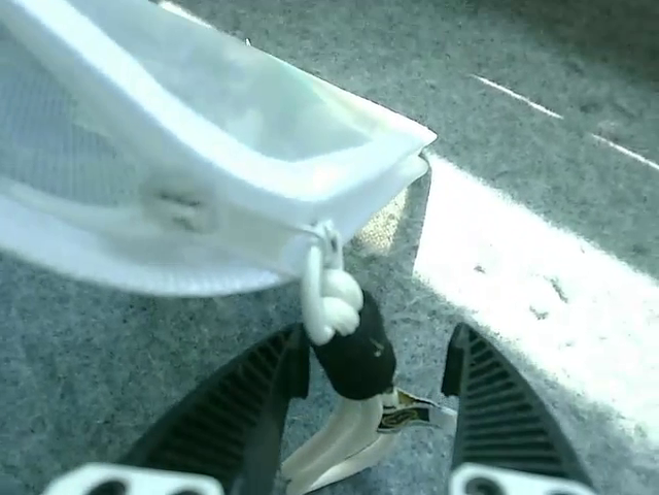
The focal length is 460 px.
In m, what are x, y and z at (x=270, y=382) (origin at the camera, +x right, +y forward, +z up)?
(-0.016, 0.105, -0.030)

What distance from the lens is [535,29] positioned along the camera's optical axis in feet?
0.955

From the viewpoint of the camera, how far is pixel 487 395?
99 mm

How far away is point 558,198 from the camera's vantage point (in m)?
0.238

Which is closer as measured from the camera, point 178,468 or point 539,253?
point 178,468

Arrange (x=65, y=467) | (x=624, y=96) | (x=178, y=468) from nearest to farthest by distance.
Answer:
(x=178, y=468) → (x=65, y=467) → (x=624, y=96)

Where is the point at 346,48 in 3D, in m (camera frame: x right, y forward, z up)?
(0.002, 0.287, 0.122)

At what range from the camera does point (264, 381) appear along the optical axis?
0.343 ft

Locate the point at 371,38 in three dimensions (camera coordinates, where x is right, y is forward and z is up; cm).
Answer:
(1.8, 29.1, 13.0)

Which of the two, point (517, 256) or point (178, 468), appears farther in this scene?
point (517, 256)

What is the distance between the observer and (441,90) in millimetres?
271

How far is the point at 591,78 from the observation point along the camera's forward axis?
10.74 inches

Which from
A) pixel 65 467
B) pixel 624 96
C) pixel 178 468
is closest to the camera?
pixel 178 468

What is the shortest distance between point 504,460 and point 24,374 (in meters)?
0.207

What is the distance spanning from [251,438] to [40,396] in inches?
6.28

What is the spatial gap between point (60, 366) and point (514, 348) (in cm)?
19.9

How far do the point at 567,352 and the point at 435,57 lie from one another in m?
0.184

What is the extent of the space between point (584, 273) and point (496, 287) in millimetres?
42

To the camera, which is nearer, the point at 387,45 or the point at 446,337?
the point at 446,337

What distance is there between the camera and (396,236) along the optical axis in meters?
0.230

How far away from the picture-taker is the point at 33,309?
0.707ft

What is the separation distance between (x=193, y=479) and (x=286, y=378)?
0.135 ft

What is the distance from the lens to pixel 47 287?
0.723 feet
